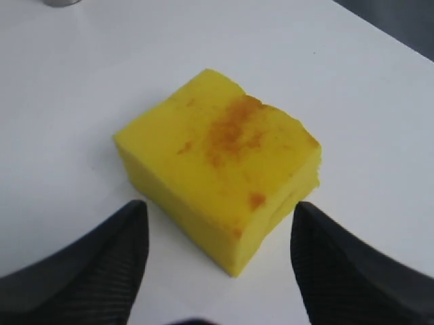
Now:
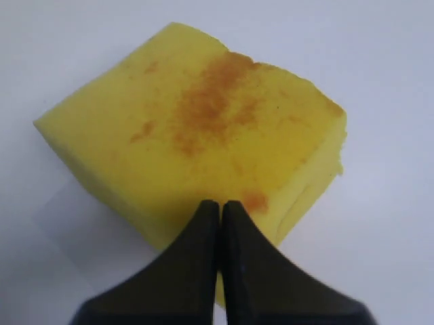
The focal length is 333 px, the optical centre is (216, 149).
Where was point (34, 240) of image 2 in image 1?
hidden
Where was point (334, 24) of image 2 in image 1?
[322, 95]
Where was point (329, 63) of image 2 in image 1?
[323, 126]
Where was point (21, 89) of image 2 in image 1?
[68, 159]
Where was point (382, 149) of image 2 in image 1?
[376, 194]
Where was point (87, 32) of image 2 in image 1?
[121, 108]
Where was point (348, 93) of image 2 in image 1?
[342, 150]
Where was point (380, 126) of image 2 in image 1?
[371, 176]
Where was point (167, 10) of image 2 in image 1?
hidden
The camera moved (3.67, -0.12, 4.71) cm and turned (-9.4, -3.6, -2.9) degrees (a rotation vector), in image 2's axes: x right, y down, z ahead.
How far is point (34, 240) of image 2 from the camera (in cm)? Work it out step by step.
In image 1: hidden, so can't triangulate
Depth by eye ~ 20.4 cm
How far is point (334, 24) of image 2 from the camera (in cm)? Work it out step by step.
In image 1: (322, 95)
Lens distortion: small
With the camera's turn undone = (322, 95) rotated by (9.4, 3.6, 2.9) degrees = (355, 41)
Disparity in x = 355 - 334 = 21 px
Pixels from centre = 355 - 216 = 139 px
Depth = (focal length * move right - pixels from centre * move ahead) / disparity = (333 * 3.67 - 139 * 4.71) / 21 = (1222.11 - 654.69) / 21 = 567.42 / 21 = 27.0 cm
